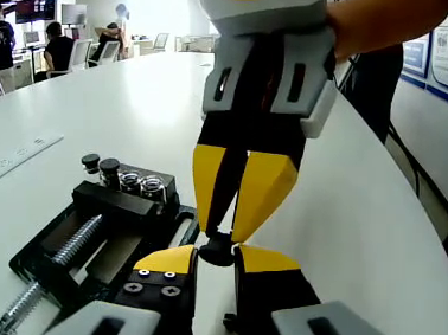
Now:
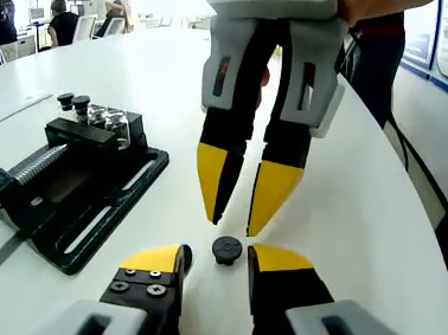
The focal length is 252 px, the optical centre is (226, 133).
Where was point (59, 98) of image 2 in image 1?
[85, 161]
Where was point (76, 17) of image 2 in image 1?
[71, 41]
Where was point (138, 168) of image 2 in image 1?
[173, 231]
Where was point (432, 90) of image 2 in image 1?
[428, 98]
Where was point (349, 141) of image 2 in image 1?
[365, 177]
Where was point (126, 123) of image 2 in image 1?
[162, 189]
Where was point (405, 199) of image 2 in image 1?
[422, 232]
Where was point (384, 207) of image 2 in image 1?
[404, 243]
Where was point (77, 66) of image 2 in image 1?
[81, 99]
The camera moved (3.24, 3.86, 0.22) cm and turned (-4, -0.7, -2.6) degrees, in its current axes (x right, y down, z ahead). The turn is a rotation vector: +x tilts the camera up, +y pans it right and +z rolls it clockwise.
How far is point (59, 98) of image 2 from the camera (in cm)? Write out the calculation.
Match in image 1: (85, 161)
Lens distortion: too large to triangulate
Estimated depth ≈ 20.7 cm
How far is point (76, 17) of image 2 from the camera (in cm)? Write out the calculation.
Match in image 1: (71, 41)
Lens distortion: too large to triangulate
Estimated depth ≈ 223.8 cm
